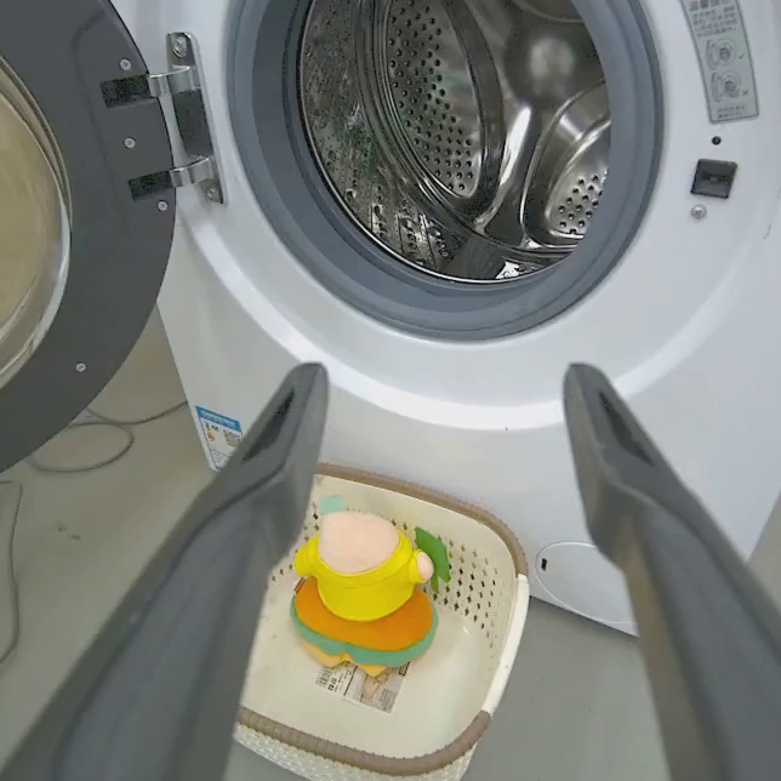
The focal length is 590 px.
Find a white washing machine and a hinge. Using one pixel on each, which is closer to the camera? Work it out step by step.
White washing machine: at (509, 148), depth ≈ 77.6 cm
Hinge: at (175, 84), depth ≈ 46.6 cm
Comparison: 46.6 < 77.6
Closer: hinge
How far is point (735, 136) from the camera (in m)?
0.339
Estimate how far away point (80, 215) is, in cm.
44.4
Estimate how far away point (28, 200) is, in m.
0.389
